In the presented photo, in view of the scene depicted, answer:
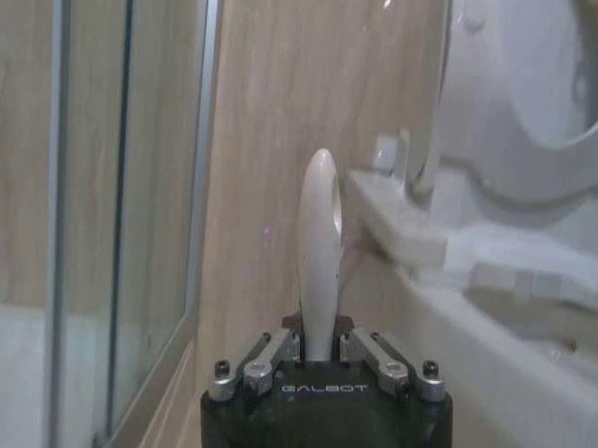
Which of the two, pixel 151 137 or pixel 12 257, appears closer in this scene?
pixel 151 137

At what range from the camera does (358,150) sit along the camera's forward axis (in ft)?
2.628

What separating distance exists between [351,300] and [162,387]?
1.446ft

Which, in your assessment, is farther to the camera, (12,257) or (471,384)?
(12,257)

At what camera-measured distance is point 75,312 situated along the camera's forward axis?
1.246 feet

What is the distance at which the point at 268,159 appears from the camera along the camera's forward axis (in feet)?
2.487

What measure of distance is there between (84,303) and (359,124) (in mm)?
637

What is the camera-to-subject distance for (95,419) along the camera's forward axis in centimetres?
43.4

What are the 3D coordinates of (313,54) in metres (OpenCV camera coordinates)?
(0.036, -0.312, 0.761)

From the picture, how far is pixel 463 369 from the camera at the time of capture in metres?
0.331

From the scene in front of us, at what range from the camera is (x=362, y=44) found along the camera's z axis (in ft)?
2.545

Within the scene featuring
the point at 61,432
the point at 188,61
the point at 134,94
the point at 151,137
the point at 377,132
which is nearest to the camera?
the point at 61,432

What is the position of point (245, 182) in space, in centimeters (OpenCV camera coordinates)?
(-12.9, -7.5, 75.3)

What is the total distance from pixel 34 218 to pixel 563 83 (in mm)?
1143

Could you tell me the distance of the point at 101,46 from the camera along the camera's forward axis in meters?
0.362

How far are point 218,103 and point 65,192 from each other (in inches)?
17.61

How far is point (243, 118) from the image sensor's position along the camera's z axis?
0.746m

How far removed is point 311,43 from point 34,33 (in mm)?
640

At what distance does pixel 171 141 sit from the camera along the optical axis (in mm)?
648

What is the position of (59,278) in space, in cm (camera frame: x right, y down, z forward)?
(-26.1, 4.4, 34.2)

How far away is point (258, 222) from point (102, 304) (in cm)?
37.3

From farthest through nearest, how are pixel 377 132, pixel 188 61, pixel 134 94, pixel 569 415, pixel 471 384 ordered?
pixel 377 132 > pixel 188 61 > pixel 134 94 > pixel 471 384 > pixel 569 415

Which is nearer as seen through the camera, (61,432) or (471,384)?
(471,384)
